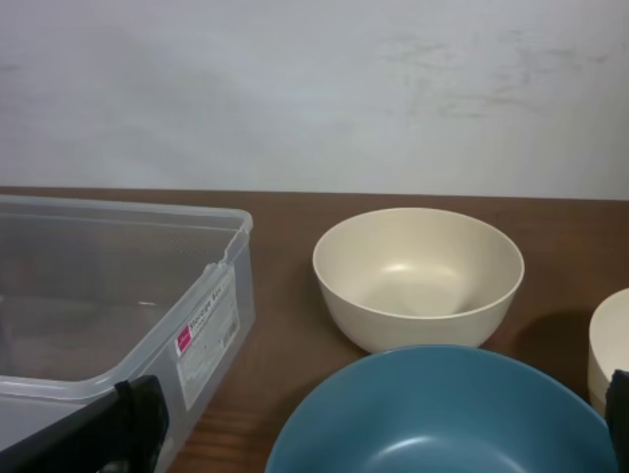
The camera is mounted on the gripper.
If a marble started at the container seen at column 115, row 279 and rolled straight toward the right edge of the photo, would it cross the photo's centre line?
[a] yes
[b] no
a
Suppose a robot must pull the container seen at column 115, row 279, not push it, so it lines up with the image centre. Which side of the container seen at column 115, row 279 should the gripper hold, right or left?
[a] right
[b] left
a
